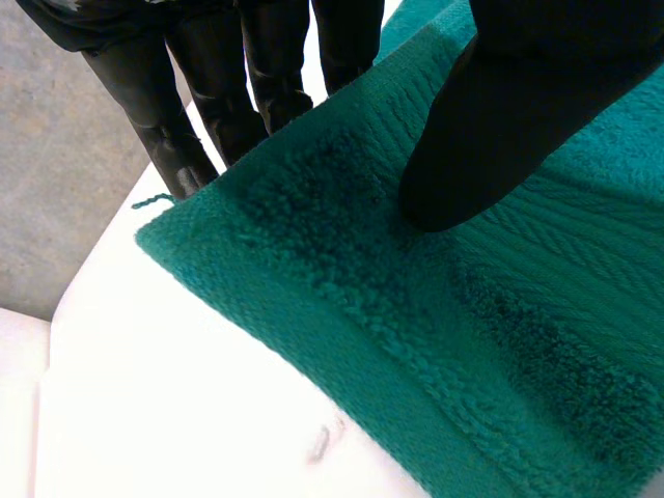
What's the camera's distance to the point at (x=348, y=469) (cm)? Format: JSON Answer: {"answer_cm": 17}
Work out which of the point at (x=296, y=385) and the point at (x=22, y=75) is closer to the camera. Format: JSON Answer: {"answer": "point at (x=296, y=385)"}
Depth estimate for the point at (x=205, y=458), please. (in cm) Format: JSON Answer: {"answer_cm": 23}
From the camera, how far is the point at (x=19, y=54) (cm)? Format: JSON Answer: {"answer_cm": 51}
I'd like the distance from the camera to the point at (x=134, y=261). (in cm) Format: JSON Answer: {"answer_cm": 46}
